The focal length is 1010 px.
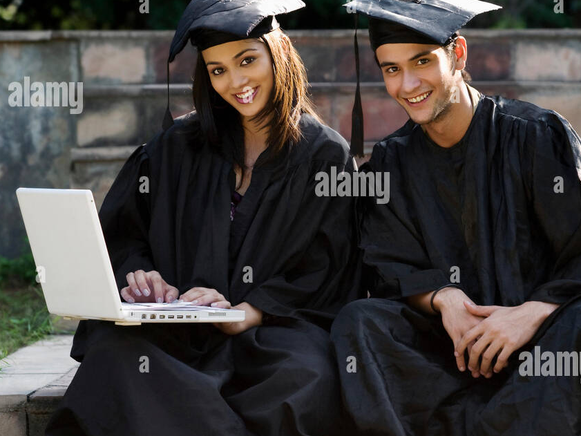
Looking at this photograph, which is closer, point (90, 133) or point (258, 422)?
point (258, 422)

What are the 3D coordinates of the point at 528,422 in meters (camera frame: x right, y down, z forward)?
(0.78, 0.67, 3.27)

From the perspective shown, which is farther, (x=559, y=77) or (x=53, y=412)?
(x=559, y=77)

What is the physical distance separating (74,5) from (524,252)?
7.64 m

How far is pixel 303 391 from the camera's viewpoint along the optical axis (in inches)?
135

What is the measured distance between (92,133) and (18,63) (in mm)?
835

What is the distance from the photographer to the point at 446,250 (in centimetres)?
370

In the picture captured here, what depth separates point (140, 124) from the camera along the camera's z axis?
19.7 ft

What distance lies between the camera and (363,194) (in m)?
3.91

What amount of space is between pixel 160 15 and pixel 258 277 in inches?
219

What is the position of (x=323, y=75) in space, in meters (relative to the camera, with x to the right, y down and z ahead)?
(0.20, -0.86, 6.14)

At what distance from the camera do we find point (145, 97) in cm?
597

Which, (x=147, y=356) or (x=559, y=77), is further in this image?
(x=559, y=77)

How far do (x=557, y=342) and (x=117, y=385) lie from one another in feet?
4.80

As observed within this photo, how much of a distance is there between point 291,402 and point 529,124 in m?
1.34

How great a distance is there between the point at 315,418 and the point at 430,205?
0.90m

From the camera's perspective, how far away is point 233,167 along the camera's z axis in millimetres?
3972

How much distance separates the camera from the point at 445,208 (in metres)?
3.78

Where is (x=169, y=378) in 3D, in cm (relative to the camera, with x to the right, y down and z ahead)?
(-40, 53, 338)

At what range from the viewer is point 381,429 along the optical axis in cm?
337

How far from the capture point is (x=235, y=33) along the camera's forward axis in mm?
3597
